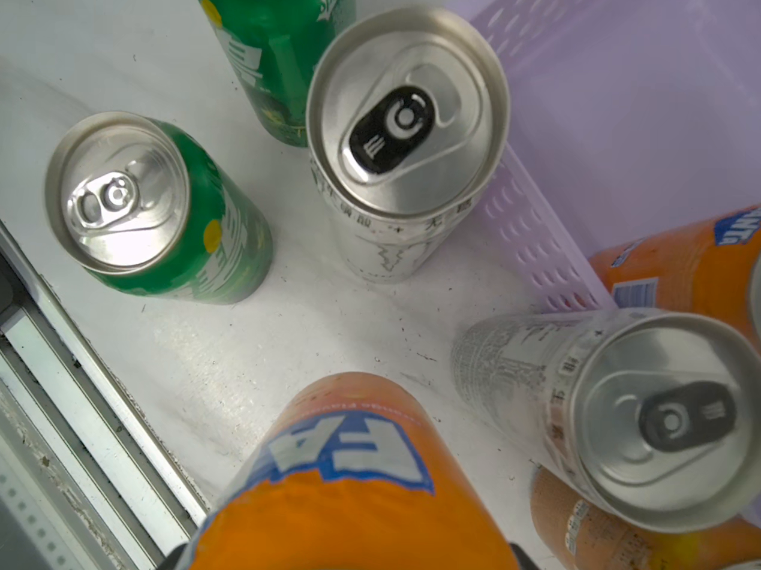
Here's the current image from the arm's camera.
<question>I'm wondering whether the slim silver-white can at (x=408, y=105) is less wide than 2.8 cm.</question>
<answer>no</answer>
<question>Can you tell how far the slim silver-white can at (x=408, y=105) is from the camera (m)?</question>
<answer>0.112 m</answer>
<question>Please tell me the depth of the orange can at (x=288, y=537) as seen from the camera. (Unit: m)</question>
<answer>0.058 m</answer>
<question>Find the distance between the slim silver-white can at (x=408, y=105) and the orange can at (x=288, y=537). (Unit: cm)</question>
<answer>10.5 cm</answer>
